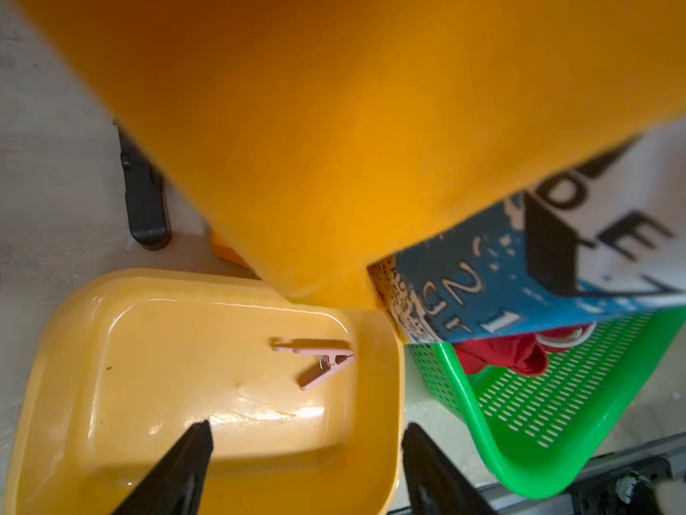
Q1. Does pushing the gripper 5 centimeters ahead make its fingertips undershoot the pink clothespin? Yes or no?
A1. yes

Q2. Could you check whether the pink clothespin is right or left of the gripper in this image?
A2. right

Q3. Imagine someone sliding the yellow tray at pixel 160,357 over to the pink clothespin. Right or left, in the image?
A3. right

